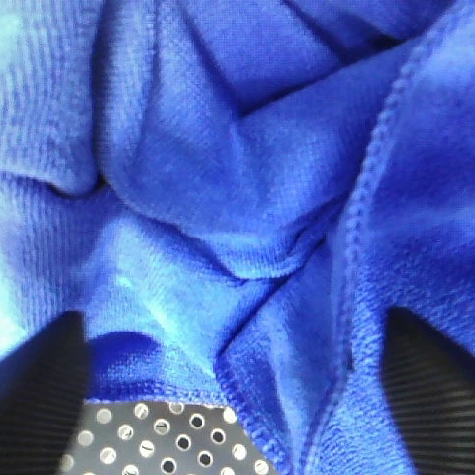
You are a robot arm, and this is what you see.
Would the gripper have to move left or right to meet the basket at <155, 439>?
Left.
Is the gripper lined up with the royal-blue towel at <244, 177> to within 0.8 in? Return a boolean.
False
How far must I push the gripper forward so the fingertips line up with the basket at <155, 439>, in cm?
4.3 cm.
